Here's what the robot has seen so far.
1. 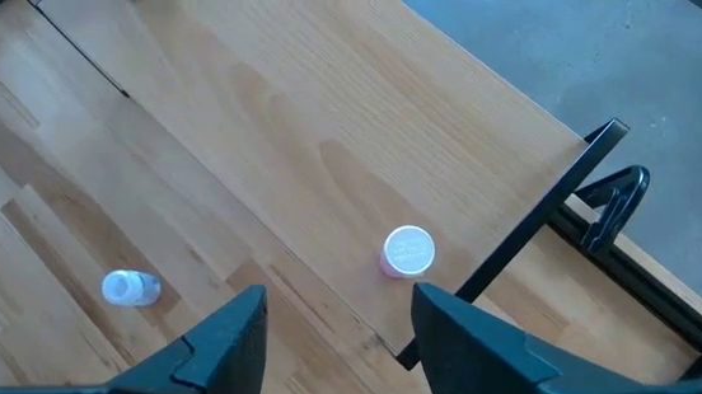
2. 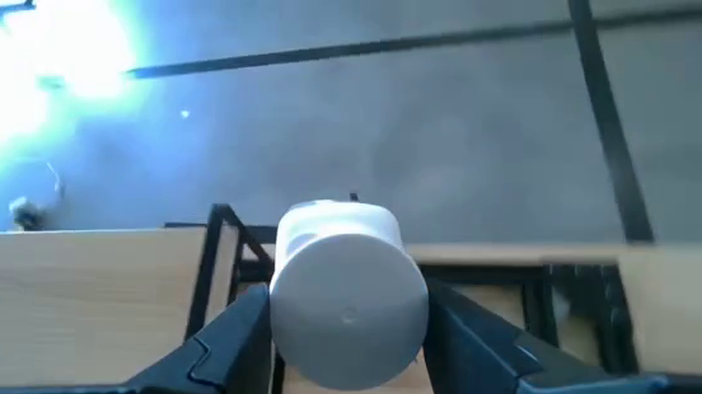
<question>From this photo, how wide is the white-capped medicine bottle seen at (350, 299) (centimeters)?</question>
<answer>3.7 cm</answer>
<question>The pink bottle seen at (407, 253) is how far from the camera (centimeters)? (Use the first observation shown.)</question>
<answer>22.0 cm</answer>
